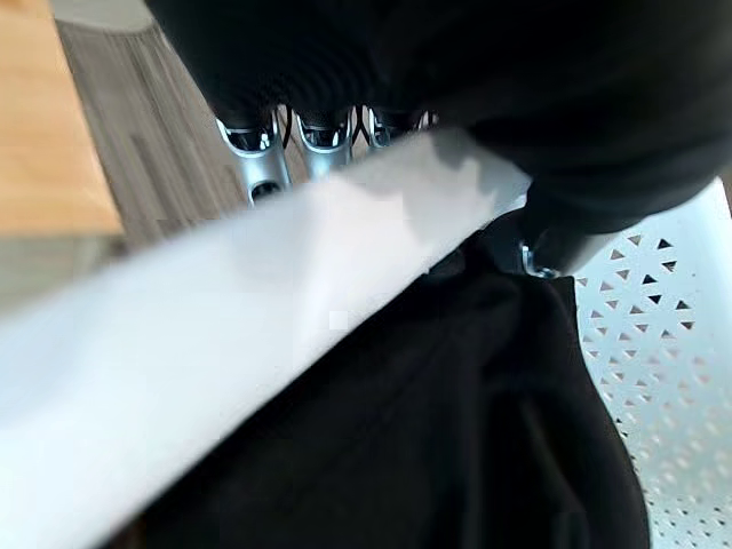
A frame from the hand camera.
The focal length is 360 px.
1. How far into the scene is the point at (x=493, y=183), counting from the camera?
9.6 centimetres
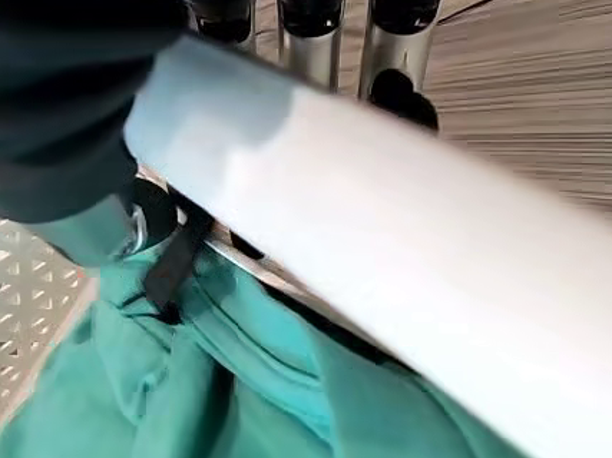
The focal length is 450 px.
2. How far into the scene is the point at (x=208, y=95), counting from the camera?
8.2 centimetres
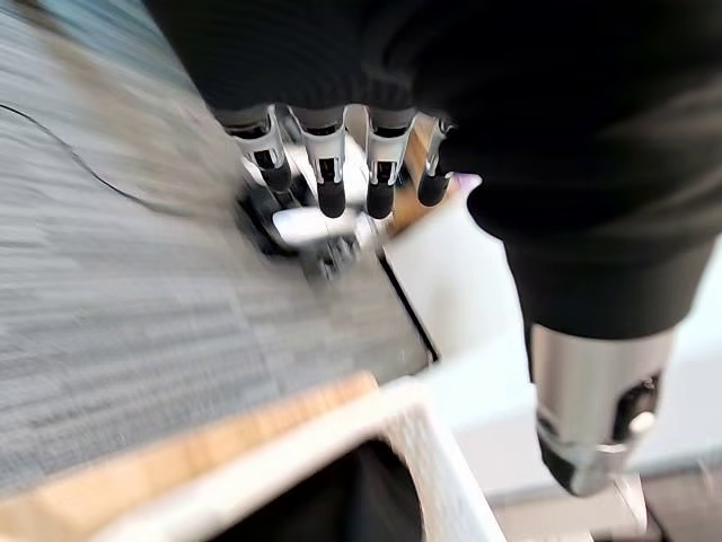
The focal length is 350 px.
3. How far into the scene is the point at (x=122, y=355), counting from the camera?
69.7 centimetres
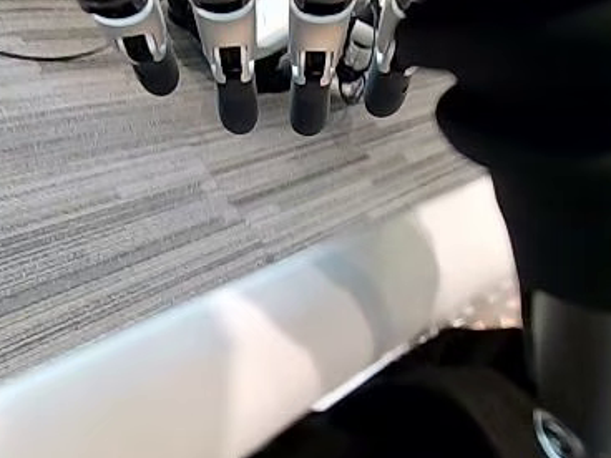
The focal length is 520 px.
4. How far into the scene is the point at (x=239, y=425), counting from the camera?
10.8 centimetres
